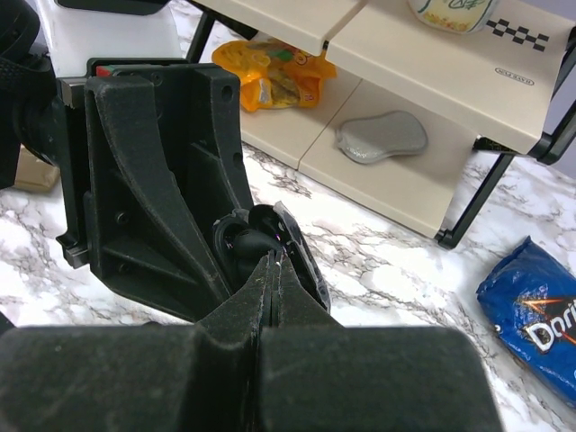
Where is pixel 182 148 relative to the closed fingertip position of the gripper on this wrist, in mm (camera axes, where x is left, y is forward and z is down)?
(48, 26, -54)

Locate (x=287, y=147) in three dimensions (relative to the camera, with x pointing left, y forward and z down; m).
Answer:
(0.005, 0.561, -0.112)

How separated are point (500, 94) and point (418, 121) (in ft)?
0.79

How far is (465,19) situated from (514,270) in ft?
1.04

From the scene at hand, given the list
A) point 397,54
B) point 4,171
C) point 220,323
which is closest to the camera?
point 220,323

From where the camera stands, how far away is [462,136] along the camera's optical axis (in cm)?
61.1

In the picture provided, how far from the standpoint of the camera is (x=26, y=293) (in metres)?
0.44

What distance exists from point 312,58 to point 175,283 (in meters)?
0.53

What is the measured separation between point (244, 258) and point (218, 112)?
7.0cm

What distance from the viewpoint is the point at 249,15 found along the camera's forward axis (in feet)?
1.29

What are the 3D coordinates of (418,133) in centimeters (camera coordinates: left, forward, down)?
(-21.1, 58.3, -14.0)

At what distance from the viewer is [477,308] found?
48.7cm

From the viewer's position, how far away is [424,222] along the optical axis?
506 mm

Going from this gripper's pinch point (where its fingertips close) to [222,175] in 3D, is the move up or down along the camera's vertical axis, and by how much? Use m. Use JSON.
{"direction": "up", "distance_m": 0.040}

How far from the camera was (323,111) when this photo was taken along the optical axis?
0.61 metres

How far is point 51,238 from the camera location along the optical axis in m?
0.48

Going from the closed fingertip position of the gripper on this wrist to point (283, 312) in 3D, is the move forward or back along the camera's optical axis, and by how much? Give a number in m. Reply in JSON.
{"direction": "back", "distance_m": 0.063}

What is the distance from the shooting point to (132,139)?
132mm

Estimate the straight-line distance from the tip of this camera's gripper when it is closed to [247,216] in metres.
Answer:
0.03

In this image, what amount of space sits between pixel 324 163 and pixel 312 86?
139mm

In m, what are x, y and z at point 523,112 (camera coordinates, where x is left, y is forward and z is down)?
(-0.231, 0.346, -0.104)

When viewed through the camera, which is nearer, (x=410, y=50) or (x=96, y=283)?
(x=410, y=50)

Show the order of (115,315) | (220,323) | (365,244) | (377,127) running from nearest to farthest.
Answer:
(220,323), (115,315), (365,244), (377,127)

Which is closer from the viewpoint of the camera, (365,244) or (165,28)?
(165,28)

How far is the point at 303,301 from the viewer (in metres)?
0.10

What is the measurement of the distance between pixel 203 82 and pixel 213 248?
0.07 metres

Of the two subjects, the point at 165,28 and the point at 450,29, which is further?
the point at 450,29
